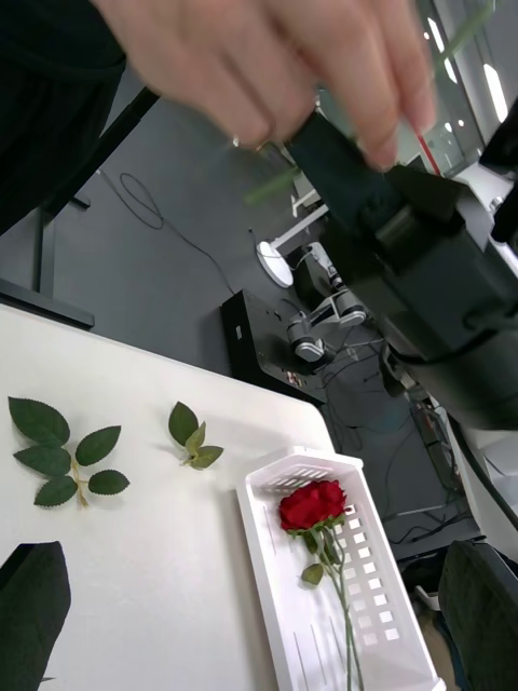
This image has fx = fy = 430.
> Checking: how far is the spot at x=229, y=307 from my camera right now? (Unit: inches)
100.8 inches
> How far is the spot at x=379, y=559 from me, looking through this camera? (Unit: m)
0.734 metres
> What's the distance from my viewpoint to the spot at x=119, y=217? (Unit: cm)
225.0 centimetres
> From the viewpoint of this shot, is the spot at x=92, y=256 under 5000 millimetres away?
yes
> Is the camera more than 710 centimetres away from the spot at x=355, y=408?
no
